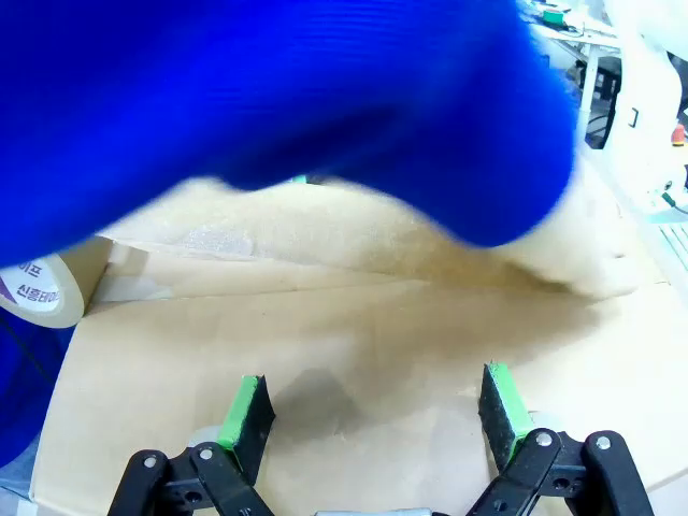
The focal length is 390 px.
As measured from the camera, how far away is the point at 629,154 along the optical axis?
20.09 inches

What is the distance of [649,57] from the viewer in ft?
1.320

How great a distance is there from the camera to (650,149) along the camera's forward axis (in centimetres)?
48.0

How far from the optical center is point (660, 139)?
0.463 metres

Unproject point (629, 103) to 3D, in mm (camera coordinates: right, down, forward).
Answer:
(458, -258, 470)

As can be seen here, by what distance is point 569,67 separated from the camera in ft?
8.706

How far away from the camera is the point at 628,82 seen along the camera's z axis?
457 millimetres

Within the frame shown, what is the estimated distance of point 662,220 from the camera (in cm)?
50.9

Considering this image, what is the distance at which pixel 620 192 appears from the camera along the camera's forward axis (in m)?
0.553

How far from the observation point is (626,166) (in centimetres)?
52.5

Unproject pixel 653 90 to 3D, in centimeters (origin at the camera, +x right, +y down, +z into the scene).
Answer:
(47.7, -26.8, 42.3)

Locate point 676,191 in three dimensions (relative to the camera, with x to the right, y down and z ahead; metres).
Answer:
(0.602, -0.131, 0.514)
